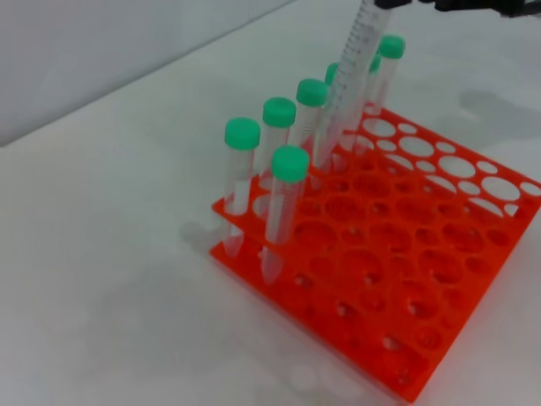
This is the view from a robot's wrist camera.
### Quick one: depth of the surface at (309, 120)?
around 35 cm

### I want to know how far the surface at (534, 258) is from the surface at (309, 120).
around 22 cm

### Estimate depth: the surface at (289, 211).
around 30 cm

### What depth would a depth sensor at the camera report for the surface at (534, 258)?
around 41 cm

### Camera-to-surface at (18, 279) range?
around 34 cm

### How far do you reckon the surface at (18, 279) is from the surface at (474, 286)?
around 29 cm

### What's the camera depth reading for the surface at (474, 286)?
around 32 cm

